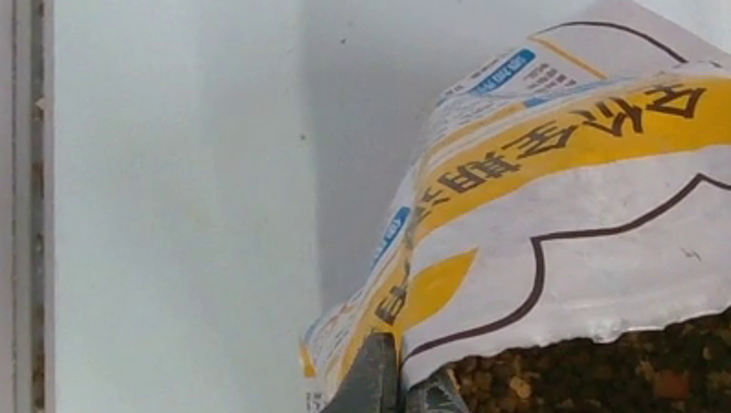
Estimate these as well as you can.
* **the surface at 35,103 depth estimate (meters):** 0.473
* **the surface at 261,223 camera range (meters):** 0.446
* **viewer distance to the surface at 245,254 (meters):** 0.444
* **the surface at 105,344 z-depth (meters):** 0.446
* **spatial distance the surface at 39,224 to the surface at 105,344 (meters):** 0.081
